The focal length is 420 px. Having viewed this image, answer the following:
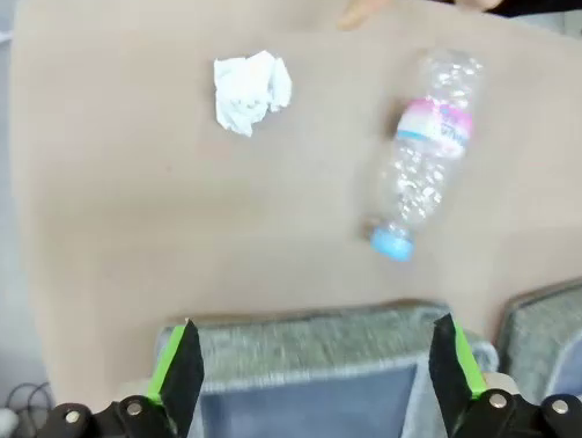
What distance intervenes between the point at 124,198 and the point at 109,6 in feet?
0.494

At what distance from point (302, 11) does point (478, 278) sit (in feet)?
0.972

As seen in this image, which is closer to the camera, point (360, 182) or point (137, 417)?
point (137, 417)

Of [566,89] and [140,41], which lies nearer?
[140,41]

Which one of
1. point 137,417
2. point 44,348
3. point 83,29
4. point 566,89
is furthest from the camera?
point 566,89

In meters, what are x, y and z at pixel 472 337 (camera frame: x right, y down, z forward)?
(0.153, 0.100, 0.322)

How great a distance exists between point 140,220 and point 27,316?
3.810ft

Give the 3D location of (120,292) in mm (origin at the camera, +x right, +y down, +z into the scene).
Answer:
(-137, 59, 317)

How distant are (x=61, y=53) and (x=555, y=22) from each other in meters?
1.660

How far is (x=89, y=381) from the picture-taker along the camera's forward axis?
326 millimetres

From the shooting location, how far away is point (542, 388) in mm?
332

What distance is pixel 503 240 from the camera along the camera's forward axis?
0.385 metres

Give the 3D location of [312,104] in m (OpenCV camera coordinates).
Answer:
(0.017, -0.089, 0.320)

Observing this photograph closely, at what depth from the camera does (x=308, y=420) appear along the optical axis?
372 mm

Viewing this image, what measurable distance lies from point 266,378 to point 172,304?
10.8cm

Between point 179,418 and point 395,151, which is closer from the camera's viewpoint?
point 179,418

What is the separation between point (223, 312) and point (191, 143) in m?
0.139

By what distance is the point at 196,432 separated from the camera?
1.143 feet

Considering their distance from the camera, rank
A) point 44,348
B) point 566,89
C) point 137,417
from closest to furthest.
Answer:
point 137,417, point 44,348, point 566,89

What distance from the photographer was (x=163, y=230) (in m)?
0.315

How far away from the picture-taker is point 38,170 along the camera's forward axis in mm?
284

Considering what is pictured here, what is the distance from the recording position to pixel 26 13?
25.5 centimetres

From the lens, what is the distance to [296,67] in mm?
311
